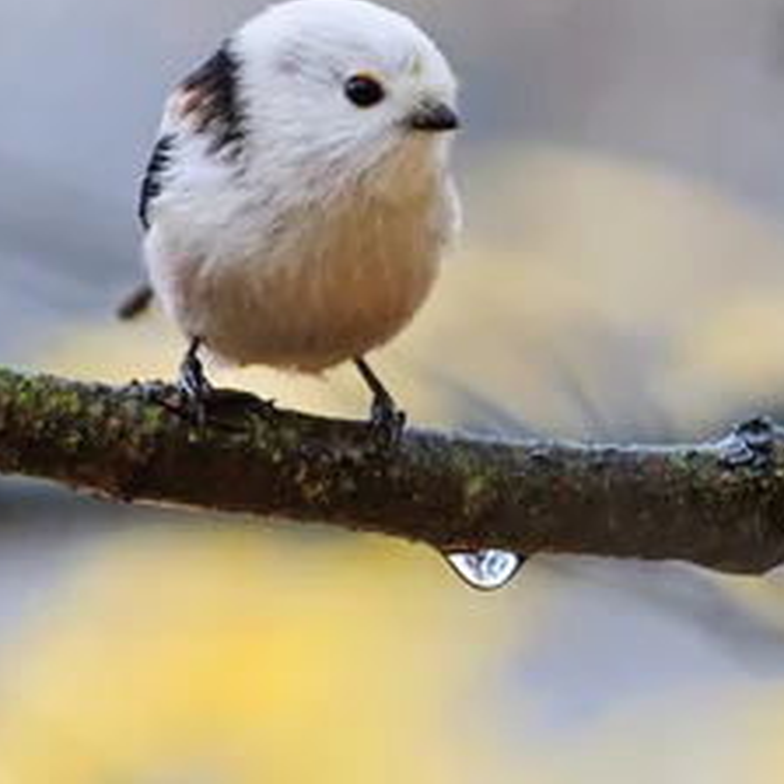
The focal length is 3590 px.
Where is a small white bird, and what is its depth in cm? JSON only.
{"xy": [302, 194], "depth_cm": 62.5}
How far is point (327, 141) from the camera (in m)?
0.629
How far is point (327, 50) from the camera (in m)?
0.648
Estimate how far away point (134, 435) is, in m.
0.517
